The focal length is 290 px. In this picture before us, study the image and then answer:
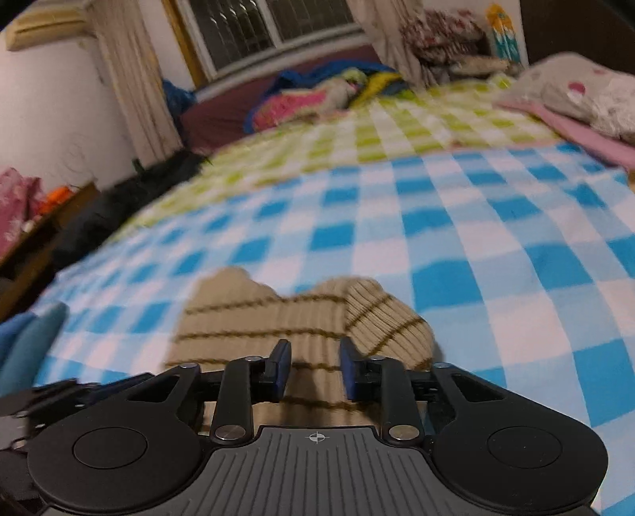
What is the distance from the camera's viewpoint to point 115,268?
527mm

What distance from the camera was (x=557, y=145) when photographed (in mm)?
396

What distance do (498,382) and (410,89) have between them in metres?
1.890

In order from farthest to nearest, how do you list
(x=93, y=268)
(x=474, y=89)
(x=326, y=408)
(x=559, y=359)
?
(x=474, y=89) > (x=93, y=268) > (x=559, y=359) > (x=326, y=408)

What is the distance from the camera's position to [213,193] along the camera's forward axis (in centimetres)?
67.7

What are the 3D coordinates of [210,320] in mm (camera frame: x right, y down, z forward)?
(-80, 34, 210)

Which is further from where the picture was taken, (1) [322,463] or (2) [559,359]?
(2) [559,359]

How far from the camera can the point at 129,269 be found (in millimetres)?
485

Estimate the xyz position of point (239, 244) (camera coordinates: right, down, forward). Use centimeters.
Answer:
(-11.0, -4.2, 41.0)

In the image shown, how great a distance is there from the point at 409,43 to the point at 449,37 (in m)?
0.283

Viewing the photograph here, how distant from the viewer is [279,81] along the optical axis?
165.1cm

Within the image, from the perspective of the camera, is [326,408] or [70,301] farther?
[70,301]

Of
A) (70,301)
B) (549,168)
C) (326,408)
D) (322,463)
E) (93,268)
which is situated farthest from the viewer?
(93,268)

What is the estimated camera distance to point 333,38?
5.417ft

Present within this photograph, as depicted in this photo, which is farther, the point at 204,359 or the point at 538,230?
the point at 538,230

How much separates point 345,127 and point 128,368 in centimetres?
81.7

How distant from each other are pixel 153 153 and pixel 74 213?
109.0 cm

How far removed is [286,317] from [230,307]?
0.064 m

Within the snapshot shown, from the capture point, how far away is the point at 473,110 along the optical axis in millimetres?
638

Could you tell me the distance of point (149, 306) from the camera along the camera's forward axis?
0.355 metres

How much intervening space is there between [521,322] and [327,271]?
18.9cm

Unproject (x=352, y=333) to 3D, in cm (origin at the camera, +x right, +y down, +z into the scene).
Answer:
(1.8, 3.1, 15.5)

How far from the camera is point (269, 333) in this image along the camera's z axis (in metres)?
0.177
